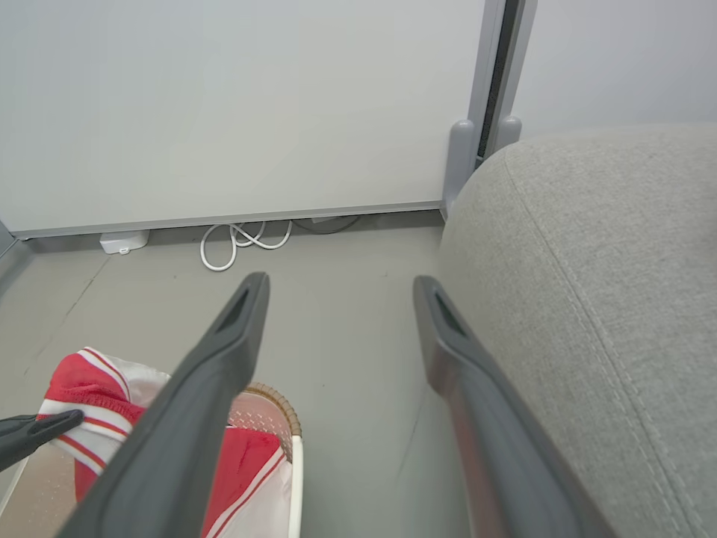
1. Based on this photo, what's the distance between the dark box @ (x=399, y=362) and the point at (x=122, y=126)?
This image doesn't seem to have a dark box in it.
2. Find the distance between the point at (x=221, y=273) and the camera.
0.727 m
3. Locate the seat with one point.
(x=616, y=314)
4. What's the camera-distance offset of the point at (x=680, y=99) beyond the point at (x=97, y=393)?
0.358 m
